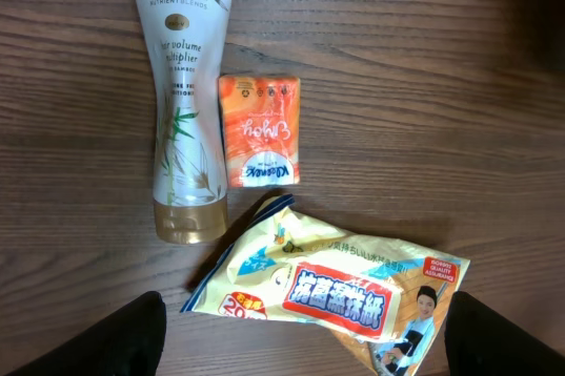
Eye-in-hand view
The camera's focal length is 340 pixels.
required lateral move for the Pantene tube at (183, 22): Left
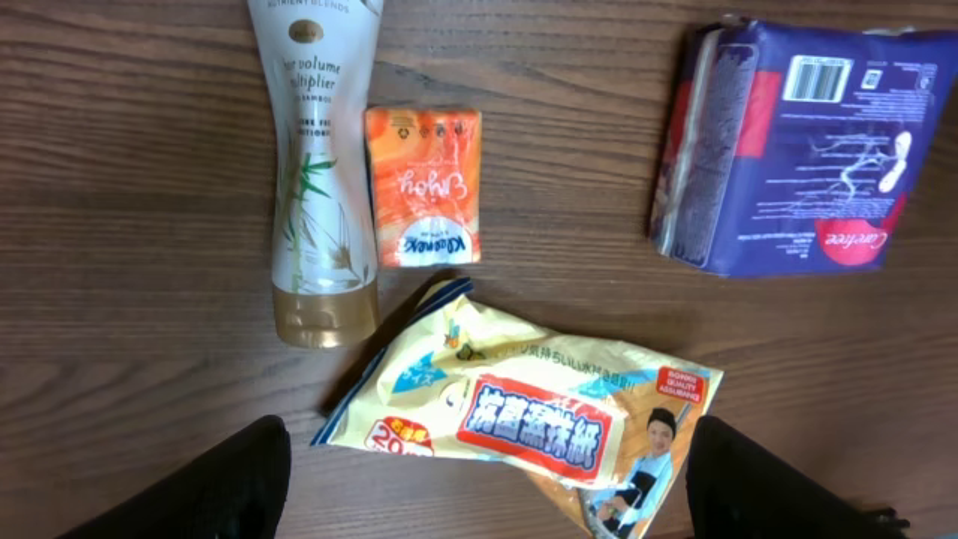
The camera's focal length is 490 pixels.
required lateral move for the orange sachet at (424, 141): Left
